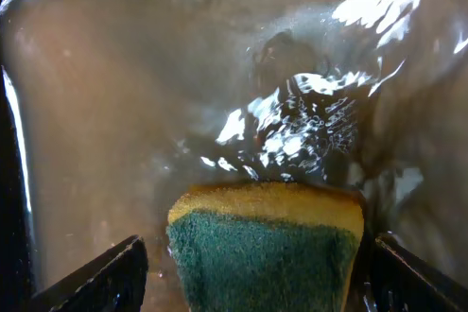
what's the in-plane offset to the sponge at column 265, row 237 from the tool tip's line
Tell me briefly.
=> You'd go 0.2 centimeters right and 1.3 centimeters up.
